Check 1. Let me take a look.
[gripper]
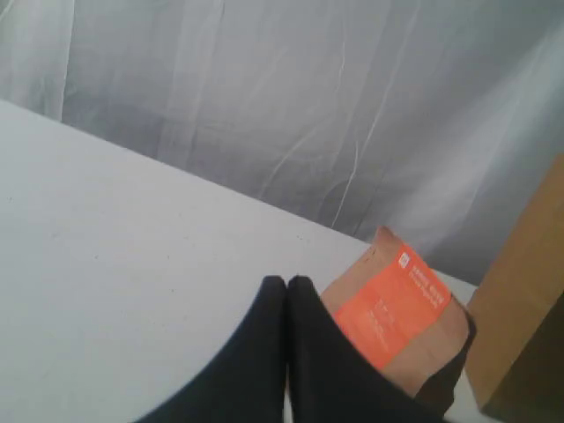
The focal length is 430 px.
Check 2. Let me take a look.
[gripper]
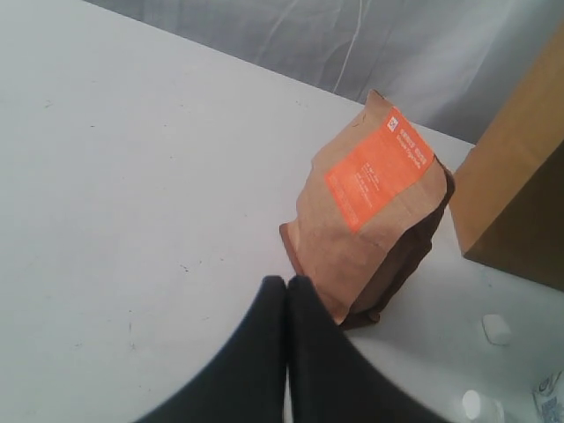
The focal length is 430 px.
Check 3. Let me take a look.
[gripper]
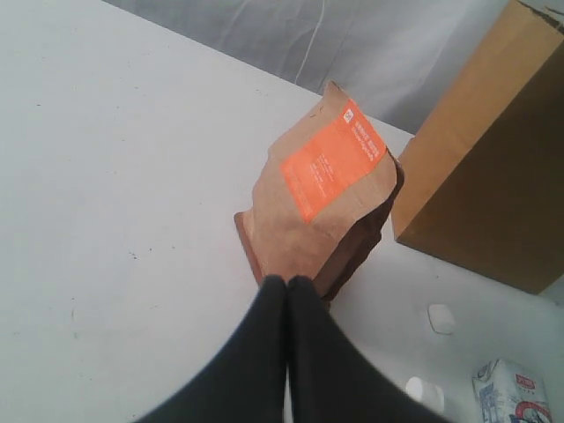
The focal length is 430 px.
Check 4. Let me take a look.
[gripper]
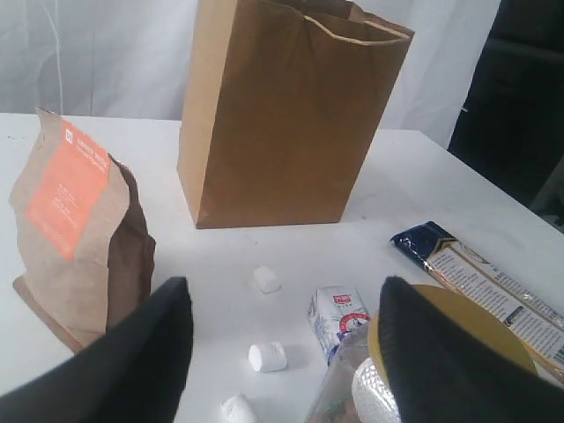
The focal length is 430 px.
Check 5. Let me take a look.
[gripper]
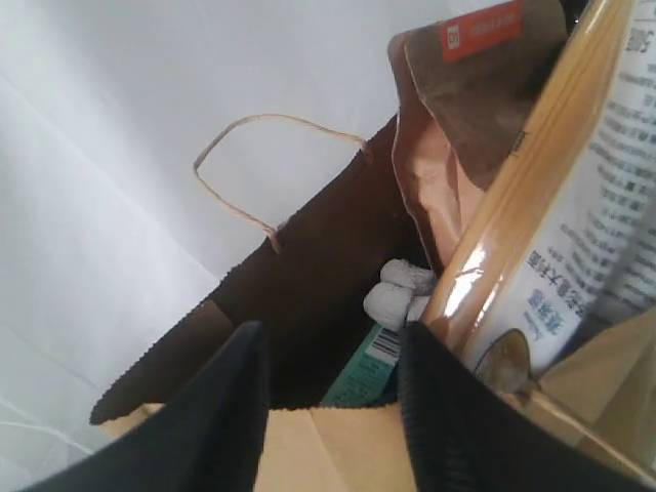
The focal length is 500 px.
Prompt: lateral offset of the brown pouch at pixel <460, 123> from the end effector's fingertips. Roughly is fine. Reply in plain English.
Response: Should be 0.05 m right.

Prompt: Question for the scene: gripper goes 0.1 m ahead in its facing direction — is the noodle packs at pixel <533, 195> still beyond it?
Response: No

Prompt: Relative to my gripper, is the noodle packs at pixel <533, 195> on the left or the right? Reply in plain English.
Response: Looks like right.

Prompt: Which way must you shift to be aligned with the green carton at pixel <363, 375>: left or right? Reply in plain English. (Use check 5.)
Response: I'm going with right.

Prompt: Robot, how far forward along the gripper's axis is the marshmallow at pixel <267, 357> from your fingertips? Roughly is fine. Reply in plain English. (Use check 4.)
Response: Close to 0.21 m.

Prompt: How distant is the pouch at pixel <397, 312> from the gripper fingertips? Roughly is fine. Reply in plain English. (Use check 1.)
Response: About 0.23 m straight-line.

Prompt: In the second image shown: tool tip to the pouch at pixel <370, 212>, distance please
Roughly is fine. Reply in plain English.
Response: Approximately 0.22 m.

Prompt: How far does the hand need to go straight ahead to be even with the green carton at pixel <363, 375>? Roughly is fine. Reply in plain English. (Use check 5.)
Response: About 0.13 m.

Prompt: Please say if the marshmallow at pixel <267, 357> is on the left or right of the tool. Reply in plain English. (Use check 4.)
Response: That's left.

